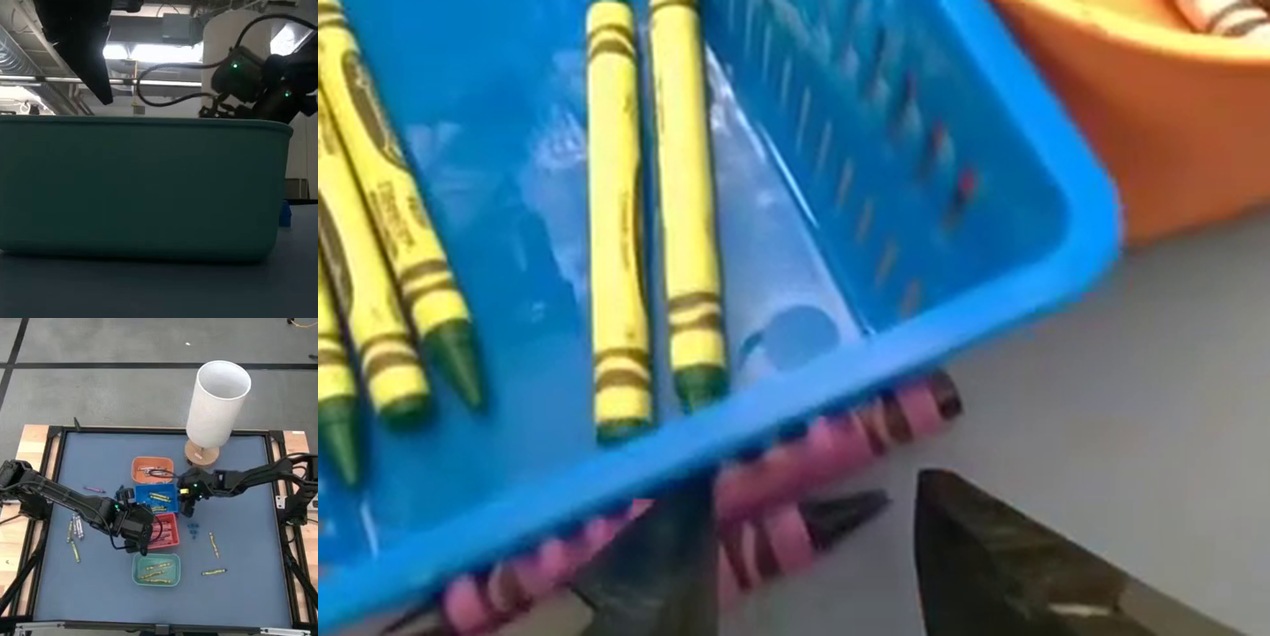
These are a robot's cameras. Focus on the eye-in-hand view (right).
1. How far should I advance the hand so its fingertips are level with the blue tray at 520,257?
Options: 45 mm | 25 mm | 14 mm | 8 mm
45 mm
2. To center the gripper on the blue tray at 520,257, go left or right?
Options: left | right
left
